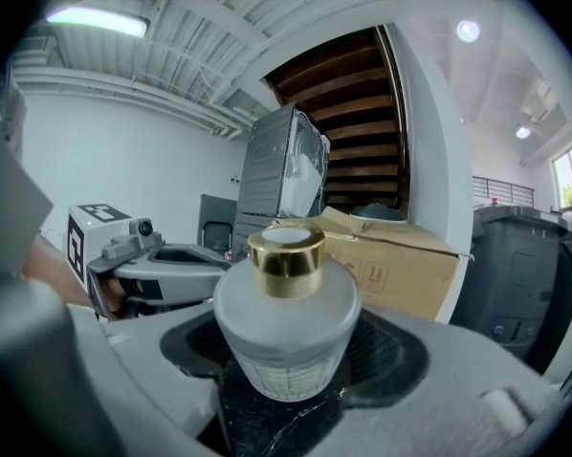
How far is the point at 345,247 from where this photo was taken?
319 mm

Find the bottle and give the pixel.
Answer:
(286, 314)

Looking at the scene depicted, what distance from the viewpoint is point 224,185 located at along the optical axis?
2.460 meters

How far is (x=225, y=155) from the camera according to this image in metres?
2.380

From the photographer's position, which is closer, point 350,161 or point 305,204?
point 305,204

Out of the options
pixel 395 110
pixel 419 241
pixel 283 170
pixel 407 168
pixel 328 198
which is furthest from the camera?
pixel 328 198

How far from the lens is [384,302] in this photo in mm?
264

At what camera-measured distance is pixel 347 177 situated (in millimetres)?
2108

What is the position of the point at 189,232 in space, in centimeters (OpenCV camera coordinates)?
(-153.0, 7.0, 207.0)

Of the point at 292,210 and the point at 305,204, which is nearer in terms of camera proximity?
the point at 292,210

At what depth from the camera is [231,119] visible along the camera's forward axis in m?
1.959

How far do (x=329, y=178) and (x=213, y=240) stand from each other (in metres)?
2.217

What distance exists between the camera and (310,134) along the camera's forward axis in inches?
40.22

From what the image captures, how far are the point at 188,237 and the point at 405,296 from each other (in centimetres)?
256.5

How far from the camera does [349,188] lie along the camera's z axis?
2.242 meters

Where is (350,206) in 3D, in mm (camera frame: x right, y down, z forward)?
(1181, -395, 2483)

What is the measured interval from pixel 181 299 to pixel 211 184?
2.625m

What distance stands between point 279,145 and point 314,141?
0.348 m
